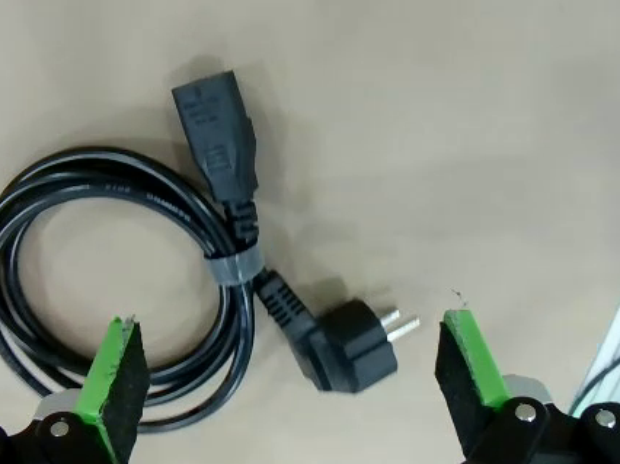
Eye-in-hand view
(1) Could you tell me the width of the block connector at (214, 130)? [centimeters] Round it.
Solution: approx. 2 centimeters
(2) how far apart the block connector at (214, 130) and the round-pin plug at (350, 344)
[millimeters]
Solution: approx. 98 millimeters
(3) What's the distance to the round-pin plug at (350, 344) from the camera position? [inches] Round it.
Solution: approx. 8 inches
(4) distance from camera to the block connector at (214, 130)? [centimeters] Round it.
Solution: approx. 18 centimeters
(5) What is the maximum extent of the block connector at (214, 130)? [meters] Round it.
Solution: approx. 0.06 meters
